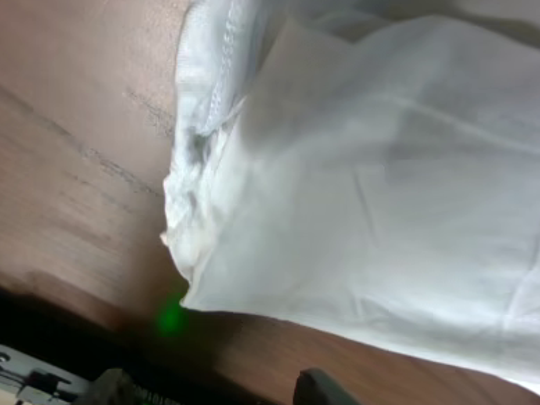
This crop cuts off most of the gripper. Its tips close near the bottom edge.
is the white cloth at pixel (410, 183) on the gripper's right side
yes
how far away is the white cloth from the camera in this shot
16.0 centimeters
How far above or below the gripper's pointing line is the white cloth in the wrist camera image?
1.7 centimeters up
